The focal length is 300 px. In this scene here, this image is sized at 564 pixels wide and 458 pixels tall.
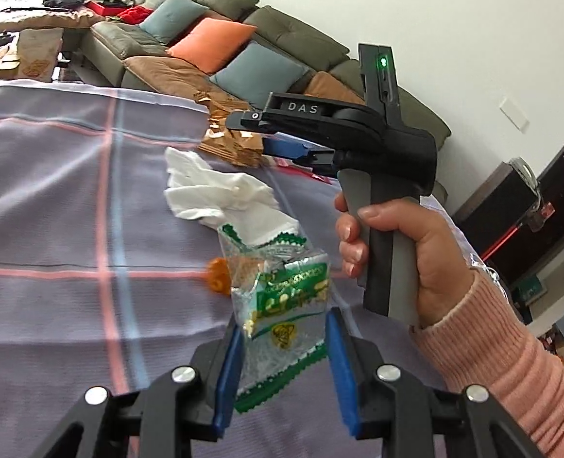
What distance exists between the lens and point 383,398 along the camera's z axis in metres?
0.065

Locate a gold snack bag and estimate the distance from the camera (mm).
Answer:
(231, 140), 263 mm

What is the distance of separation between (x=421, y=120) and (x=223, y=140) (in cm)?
138.6

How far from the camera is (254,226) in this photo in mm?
230

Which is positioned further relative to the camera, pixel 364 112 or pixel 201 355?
pixel 364 112

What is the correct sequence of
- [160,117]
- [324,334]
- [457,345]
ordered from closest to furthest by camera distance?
1. [324,334]
2. [457,345]
3. [160,117]

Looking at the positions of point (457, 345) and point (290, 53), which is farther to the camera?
point (290, 53)

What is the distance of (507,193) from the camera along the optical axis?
1177 millimetres

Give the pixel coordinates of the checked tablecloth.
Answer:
[20,220]

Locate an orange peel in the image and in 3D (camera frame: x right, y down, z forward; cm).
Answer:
[219,281], at (-3.6, 3.0, 16.8)

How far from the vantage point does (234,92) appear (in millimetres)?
1363

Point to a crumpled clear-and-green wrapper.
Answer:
[282, 303]

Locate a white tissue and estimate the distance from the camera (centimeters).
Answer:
(219, 201), 22.1 centimeters

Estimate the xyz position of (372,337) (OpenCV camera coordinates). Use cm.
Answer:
(7.1, 8.5, 21.6)

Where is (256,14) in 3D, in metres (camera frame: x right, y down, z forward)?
(-0.168, -1.344, 1.515)

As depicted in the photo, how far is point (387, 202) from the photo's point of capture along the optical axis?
0.658ft

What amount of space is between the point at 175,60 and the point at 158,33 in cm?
45.7

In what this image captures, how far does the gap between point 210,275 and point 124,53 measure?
5.503 ft

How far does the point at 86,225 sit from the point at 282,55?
4.946 feet

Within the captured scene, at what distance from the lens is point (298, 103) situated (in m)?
0.190

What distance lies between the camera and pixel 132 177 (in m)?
0.200

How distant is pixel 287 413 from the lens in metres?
0.141
